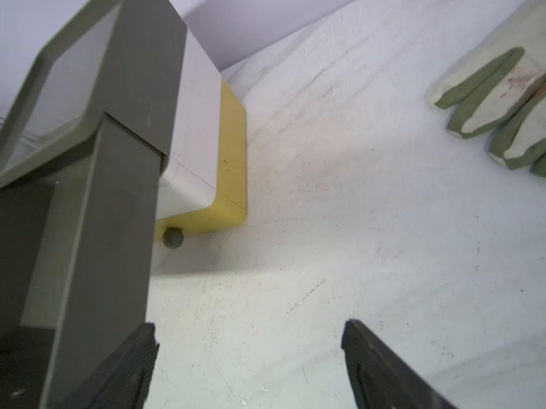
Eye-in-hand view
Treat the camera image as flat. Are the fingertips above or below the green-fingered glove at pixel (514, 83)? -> below
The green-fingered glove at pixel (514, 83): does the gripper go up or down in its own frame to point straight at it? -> up
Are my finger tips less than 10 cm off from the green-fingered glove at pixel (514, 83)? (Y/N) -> N
